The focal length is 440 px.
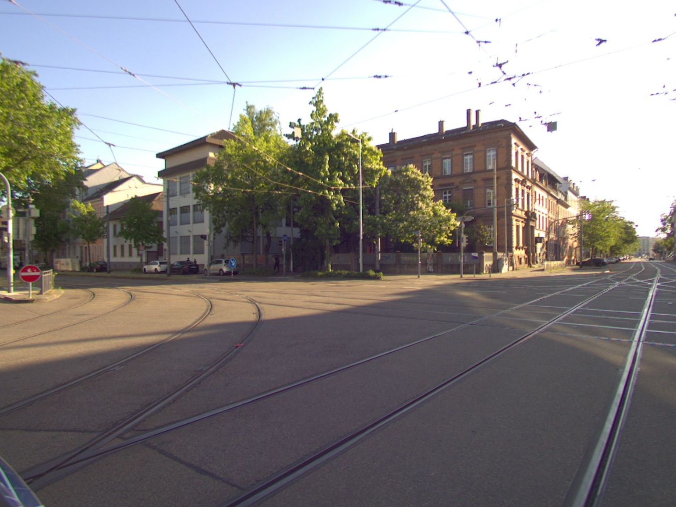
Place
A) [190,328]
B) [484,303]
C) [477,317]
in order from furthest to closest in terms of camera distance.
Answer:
[484,303]
[477,317]
[190,328]

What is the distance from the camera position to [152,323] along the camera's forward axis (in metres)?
11.0

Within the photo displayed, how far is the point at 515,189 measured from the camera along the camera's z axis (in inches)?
1925

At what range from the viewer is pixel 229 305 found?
1516 cm

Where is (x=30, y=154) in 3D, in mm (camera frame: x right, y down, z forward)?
(-19223, -6034, 27761)

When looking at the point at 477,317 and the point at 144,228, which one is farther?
the point at 144,228

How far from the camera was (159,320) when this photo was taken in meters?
11.3

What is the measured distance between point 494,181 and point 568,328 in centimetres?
4213

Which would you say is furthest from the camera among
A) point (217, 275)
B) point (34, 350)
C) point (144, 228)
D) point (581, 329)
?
point (144, 228)

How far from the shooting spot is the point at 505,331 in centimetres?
883

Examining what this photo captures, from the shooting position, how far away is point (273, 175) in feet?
121

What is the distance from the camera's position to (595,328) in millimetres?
8974

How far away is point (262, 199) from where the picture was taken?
37550mm

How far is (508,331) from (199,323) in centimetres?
720

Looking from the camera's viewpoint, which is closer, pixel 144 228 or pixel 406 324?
pixel 406 324

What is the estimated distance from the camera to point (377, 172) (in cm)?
3417

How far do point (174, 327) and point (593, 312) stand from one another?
10806 mm

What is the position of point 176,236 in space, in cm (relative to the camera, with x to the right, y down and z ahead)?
(-2101, -212, 5735)

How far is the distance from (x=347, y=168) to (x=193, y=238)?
95.3 feet

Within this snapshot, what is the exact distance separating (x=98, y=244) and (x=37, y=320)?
70440 millimetres

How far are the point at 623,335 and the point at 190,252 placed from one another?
52.2 m

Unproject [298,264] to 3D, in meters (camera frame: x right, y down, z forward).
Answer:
(-3.70, 1.04, 41.54)

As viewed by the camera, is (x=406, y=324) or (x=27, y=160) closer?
(x=406, y=324)
